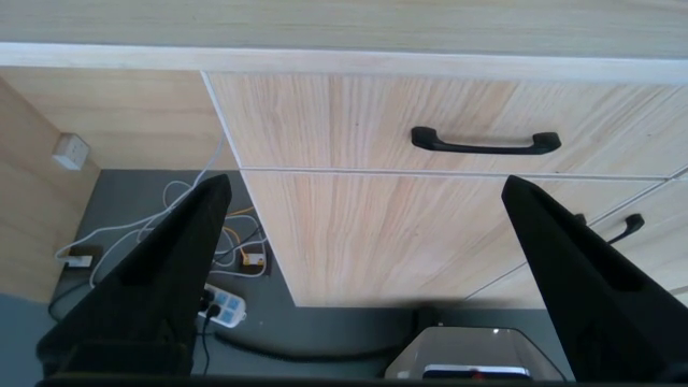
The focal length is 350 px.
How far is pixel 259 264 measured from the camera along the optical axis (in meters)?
1.007

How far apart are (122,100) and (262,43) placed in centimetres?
81.5

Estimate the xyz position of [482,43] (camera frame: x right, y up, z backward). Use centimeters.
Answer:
(8.9, 10.1, -23.2)

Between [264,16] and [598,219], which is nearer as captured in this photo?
[264,16]

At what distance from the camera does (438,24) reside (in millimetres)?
238

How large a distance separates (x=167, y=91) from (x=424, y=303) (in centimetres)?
81.4

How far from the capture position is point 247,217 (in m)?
1.064

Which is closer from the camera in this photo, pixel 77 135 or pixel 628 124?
pixel 628 124

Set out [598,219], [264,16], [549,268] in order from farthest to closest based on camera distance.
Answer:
1. [598,219]
2. [264,16]
3. [549,268]

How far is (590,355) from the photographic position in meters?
0.086

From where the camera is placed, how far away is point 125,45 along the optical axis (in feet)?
0.712

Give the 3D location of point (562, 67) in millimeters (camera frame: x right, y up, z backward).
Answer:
(144, 87, -237)

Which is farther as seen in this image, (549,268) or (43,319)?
(43,319)

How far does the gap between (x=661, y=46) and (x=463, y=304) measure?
806 mm

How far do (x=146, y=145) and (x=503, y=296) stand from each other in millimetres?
1030

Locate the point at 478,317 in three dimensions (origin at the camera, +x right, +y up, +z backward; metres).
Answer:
(0.373, -0.335, -1.002)

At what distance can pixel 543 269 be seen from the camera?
106 mm

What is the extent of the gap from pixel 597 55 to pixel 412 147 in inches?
5.66

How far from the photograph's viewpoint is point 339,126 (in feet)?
0.960

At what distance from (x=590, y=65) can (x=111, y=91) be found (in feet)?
3.097

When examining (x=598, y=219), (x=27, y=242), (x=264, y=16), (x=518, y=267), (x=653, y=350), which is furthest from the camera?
(x=27, y=242)

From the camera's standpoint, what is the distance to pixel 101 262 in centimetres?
98.4

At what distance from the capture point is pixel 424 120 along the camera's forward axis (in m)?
0.286
